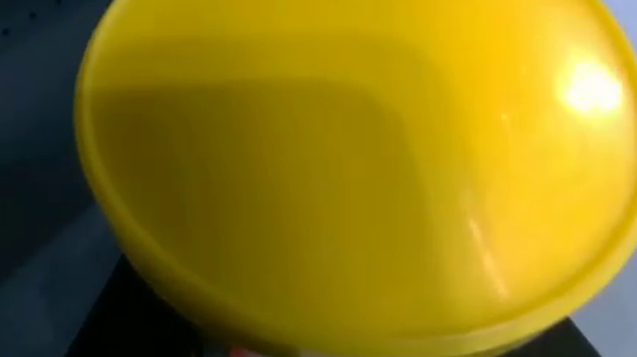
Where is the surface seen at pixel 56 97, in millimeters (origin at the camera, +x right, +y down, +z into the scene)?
(-201, -62, 350)

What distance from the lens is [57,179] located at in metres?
0.320

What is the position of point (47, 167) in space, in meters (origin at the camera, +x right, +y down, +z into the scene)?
(-0.191, -0.008, 0.323)

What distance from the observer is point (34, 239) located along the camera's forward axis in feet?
0.976

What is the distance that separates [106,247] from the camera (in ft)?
0.997

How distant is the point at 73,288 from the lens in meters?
0.288

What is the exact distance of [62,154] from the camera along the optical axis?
12.95 inches

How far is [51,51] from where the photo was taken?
369 millimetres

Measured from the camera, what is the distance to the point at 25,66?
35.8 cm

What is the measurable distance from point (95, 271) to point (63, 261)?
0.88 inches

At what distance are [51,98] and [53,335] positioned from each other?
0.585ft

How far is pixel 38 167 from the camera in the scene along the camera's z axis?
1.055ft

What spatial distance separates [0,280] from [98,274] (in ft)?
0.195

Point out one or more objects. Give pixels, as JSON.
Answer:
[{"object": "yellow lid", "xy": [366, 119]}]
